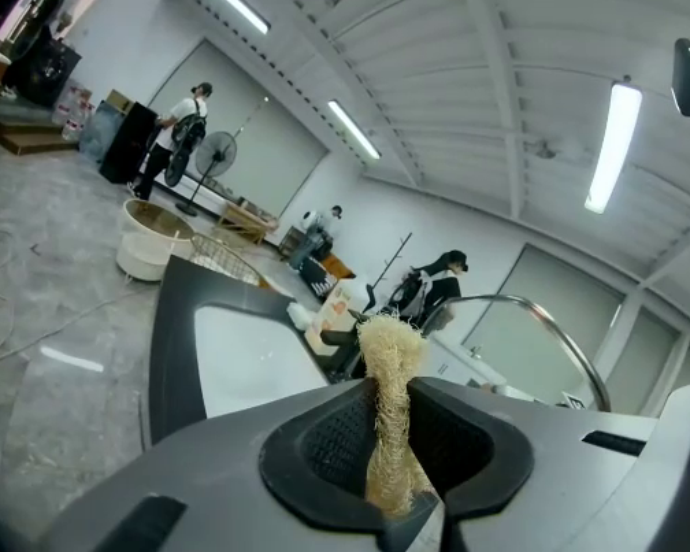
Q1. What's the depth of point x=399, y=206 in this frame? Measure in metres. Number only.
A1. 3.88

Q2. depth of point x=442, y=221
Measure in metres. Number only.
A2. 3.23

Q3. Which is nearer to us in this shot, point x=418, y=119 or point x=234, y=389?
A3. point x=234, y=389

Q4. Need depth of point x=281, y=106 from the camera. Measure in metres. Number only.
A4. 3.55

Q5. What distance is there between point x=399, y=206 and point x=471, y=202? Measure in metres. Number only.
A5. 1.43

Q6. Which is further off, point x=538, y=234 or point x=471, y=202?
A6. point x=471, y=202

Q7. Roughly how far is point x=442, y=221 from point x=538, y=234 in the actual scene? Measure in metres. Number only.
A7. 1.58

